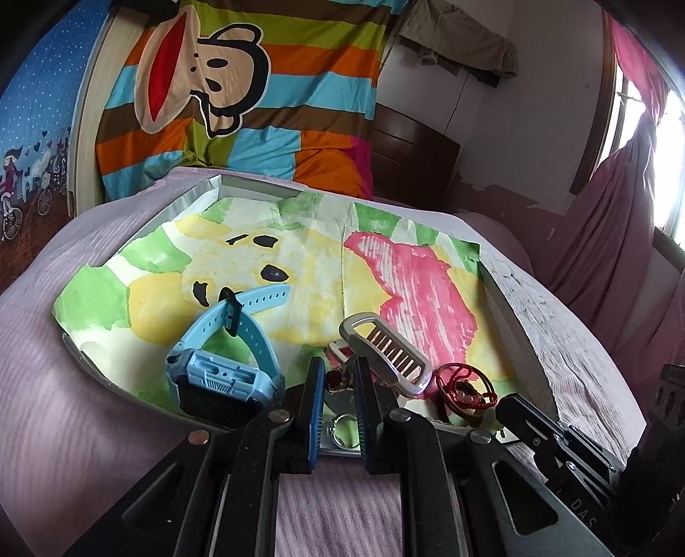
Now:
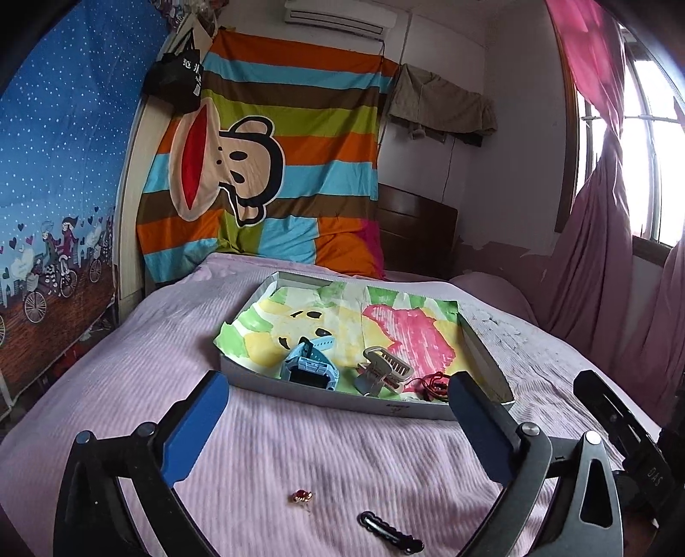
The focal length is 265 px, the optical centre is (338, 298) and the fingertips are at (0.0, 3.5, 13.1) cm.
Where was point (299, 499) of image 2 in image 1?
out of view
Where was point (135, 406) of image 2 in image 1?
out of view
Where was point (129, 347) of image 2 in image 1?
out of view
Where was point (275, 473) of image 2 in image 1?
out of view
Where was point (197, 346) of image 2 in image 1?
[50, 310]
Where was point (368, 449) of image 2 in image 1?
[337, 547]
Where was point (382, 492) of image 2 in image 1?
out of view
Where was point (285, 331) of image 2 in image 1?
[209, 270]
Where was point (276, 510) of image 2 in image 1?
out of view
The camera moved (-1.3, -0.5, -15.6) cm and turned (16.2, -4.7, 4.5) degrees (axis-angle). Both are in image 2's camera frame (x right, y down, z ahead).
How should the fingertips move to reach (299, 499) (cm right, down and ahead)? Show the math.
In image 1: out of view, so can't triangulate
Depth by eye ≈ 14.3 cm
Right of the camera ≈ -2.7 cm
Down from the camera ≈ 14.0 cm
From the fingertips = (right, down, depth) - fingertips = (-2.7, 14.0, 14.3) - (0.0, 3.5, 13.1) = (-2.7, 10.5, 1.2) cm
If I closed now, would that point be between the fingertips? no
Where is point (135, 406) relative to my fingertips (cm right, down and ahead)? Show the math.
In image 1: out of view, so can't triangulate
Depth by eye ≈ 14.3 cm
Right of the camera ≈ -15.3 cm
Down from the camera ≈ 8.1 cm
From the fingertips = (right, down, depth) - fingertips = (-15.3, 8.1, 14.3) - (0.0, 3.5, 13.1) = (-15.3, 4.6, 1.2) cm
If I closed now, would that point be between the fingertips? no
